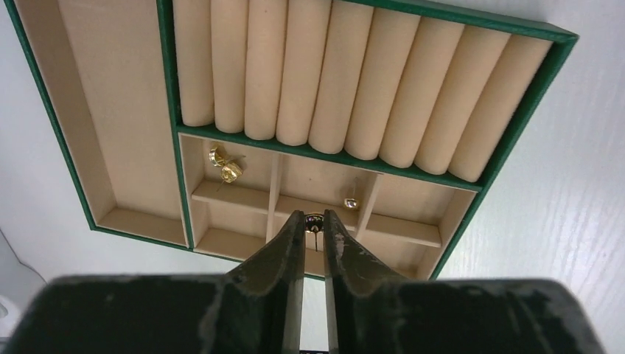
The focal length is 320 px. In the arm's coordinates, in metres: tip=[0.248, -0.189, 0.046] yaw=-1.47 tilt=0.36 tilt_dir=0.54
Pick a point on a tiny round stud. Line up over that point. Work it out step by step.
Tiny round stud: pixel (314, 222)
Going straight down, the gripper lands at: (322, 181)
Offset right in the picture: about 0.001 m
Offset up in the picture: about -0.002 m
Picture right, in the arm's axes = (cos(yaw), sin(yaw)) = (cos(-1.47), sin(-1.47)) = (0.101, -0.995)
Picture up, in the arm's axes = (-sin(yaw), cos(yaw)) = (0.995, 0.101)
Move = offset right * picture right + offset up * picture up = 0.001 * (0.101, -0.995) + (-0.002) * (0.995, 0.101) = (-0.002, -0.001) m
Target = tip + move = (0.248, -0.189) + (-0.002, -0.001) = (0.246, -0.190) m
Length of the move = sqrt((-0.002)^2 + (-0.001)^2) = 0.002 m
Lined up before the move (within 0.02 m)? 0.002 < 0.02, so yes
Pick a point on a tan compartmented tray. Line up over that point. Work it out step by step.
Tan compartmented tray: pixel (561, 46)
Going straight down, the gripper lands at: (322, 181)
Offset right in the picture: about 0.086 m
Offset up in the picture: about 0.076 m
Picture right, in the arm's axes = (cos(yaw), sin(yaw)) = (cos(-1.47), sin(-1.47)) = (0.101, -0.995)
Picture up, in the arm's axes = (-sin(yaw), cos(yaw)) = (0.995, 0.101)
Move = offset right * picture right + offset up * picture up = 0.086 * (0.101, -0.995) + 0.076 * (0.995, 0.101) = (0.084, -0.078) m
Target = tip + move = (0.248, -0.189) + (0.084, -0.078) = (0.332, -0.267) m
Length of the move = sqrt(0.084^2 + (-0.078)^2) = 0.115 m
Lined up before the move (within 0.02 m)? 0.115 >= 0.02, so no
